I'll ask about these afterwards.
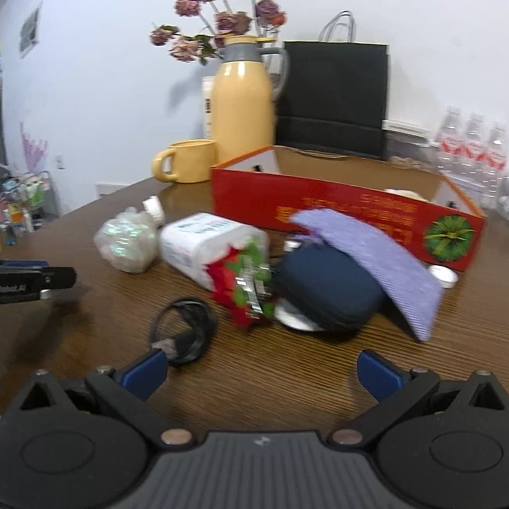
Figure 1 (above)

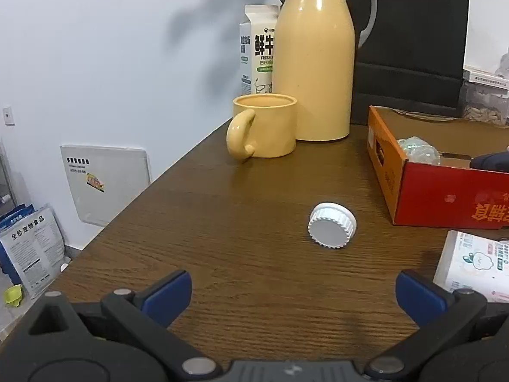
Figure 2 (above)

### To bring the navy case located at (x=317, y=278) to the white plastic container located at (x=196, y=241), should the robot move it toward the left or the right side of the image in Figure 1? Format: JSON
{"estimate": "left"}

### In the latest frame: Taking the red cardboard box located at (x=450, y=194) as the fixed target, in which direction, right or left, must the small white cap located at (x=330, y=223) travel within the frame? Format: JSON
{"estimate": "right"}

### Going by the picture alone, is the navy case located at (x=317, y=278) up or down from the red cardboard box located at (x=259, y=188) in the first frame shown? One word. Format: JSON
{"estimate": "down"}

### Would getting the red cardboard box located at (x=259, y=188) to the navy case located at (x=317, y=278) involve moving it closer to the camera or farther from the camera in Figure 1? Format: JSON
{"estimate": "closer"}

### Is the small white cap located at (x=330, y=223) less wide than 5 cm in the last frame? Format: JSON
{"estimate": true}

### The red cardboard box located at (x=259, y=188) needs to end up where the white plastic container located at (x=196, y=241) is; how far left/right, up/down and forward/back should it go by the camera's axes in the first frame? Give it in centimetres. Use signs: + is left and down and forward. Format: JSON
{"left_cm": 4.9, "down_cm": 7.5, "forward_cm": -9.4}

